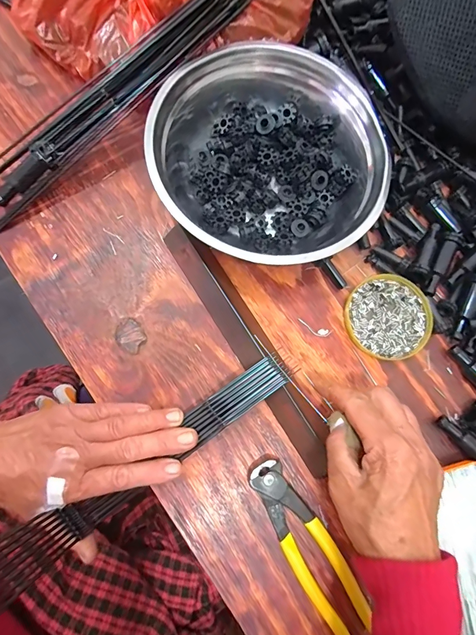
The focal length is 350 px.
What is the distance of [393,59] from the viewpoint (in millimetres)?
385

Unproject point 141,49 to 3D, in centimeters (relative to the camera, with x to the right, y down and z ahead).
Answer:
(-9.0, -24.8, 32.5)

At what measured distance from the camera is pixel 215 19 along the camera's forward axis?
12.89 inches

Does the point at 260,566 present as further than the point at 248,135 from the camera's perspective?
No

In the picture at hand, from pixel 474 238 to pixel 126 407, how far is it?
37.9 centimetres

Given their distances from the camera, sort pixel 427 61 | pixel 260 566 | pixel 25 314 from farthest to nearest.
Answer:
1. pixel 25 314
2. pixel 427 61
3. pixel 260 566

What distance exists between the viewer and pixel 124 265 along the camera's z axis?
1.140 ft

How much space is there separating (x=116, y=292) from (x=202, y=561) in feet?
0.825

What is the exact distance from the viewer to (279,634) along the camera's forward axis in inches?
11.32

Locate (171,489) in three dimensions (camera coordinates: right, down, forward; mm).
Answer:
(-57, 149, 303)

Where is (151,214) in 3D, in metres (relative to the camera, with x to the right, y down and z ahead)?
(-0.088, -0.106, 0.360)

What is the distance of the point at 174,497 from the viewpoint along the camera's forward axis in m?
0.302

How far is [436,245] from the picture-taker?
0.363 metres

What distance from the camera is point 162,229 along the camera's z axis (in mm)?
355

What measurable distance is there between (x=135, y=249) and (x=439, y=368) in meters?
0.325

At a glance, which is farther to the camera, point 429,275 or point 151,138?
point 429,275

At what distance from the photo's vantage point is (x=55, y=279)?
33.8cm

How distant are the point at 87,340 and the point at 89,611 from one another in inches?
10.76

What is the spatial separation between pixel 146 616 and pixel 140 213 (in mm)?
424

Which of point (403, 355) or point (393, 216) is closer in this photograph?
point (403, 355)

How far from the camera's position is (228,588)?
11.59 inches

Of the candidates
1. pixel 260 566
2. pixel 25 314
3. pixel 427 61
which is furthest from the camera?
pixel 25 314

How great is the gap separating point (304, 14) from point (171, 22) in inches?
5.54
